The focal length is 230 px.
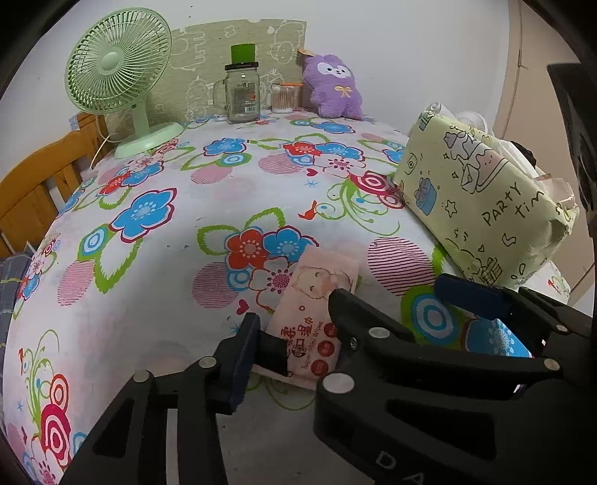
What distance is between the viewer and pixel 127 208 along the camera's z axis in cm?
20.5

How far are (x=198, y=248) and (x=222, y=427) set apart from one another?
0.423 ft

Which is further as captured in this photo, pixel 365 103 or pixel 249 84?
pixel 365 103

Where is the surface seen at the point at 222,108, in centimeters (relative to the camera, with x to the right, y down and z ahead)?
(-20.7, -40.1, 48.3)

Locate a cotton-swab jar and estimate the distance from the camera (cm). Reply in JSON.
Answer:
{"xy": [286, 99], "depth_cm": 46.0}

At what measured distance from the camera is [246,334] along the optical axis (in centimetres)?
9.7

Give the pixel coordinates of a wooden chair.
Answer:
(37, 179)

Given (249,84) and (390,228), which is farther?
(249,84)

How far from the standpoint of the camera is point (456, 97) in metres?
0.619

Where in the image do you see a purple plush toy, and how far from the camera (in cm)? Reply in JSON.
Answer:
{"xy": [334, 88], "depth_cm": 42.6}

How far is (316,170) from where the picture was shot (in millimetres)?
256

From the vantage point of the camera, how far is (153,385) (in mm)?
61

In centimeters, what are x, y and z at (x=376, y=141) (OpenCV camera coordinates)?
(13.6, -21.4, 35.9)

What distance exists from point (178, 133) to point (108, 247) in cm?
35.5

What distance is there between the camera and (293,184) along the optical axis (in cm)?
23.3

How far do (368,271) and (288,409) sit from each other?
10.5 centimetres

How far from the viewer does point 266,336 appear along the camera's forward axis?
0.111 m

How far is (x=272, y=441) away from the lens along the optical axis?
8.4cm

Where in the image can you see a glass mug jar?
(243, 95)

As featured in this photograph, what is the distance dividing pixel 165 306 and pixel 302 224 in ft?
0.401

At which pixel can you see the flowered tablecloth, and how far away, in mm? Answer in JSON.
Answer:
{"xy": [187, 224], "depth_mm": 186}

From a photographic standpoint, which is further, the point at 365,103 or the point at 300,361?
the point at 365,103

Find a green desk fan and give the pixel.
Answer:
(119,75)
